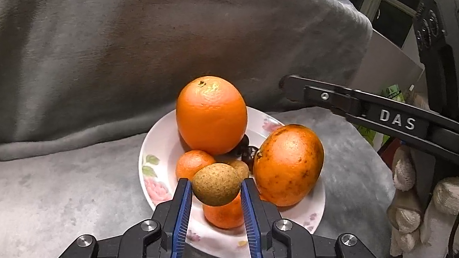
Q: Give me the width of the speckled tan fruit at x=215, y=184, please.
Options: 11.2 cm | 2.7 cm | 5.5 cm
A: 2.7 cm
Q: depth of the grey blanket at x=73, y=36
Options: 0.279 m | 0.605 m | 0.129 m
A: 0.129 m
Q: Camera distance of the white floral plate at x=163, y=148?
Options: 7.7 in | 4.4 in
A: 7.7 in
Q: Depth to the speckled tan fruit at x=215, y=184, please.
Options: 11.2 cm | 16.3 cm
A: 11.2 cm
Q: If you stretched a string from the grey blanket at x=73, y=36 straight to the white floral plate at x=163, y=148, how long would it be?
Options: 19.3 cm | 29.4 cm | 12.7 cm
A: 12.7 cm
